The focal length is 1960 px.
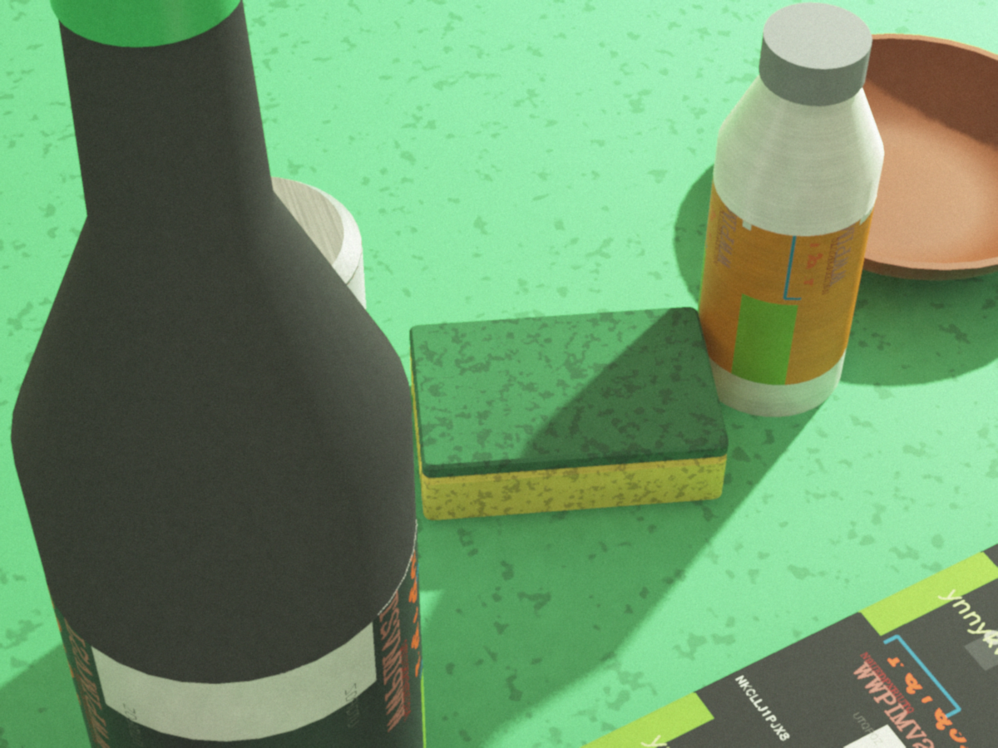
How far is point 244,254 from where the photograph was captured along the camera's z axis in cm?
32.8

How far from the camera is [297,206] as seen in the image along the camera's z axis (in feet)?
1.605

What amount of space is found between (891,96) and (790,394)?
0.508ft

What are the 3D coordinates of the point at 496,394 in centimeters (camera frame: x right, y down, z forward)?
(-0.1, 0.6, 59.1)

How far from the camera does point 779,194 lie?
555 mm

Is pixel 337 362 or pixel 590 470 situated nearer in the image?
pixel 337 362

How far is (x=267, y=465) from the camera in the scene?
1.124 ft

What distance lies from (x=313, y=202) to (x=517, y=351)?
130 mm

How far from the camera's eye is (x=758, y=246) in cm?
57.1

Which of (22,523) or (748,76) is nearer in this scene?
(22,523)

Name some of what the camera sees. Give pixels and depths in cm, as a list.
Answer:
- sponge [565, 413]: 58.6 cm

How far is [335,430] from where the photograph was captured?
350mm

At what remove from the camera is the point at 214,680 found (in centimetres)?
37.3

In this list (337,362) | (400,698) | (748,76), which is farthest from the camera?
(748,76)

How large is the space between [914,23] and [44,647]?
0.414 metres

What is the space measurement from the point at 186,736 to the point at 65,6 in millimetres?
160

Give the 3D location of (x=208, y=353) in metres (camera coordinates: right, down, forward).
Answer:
(-0.049, -0.003, 0.331)

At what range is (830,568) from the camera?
58.1 centimetres
